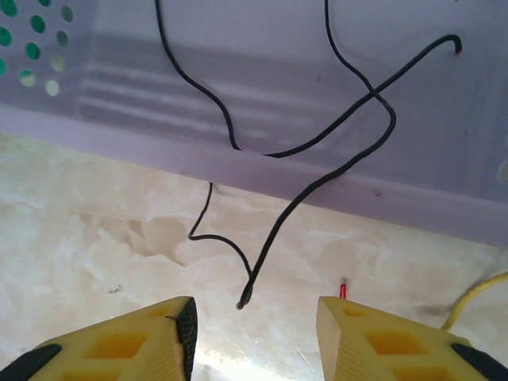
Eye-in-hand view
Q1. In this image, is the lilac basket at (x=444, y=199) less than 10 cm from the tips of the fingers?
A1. yes

